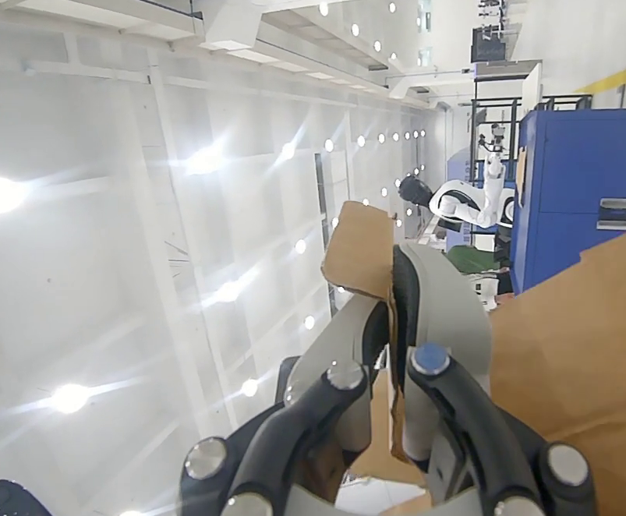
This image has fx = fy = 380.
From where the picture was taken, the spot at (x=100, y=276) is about 4.12m away.
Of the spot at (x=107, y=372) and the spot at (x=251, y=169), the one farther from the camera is the spot at (x=251, y=169).
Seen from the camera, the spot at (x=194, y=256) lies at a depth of 4.91m.
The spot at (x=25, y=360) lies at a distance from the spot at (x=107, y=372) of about 0.74m.
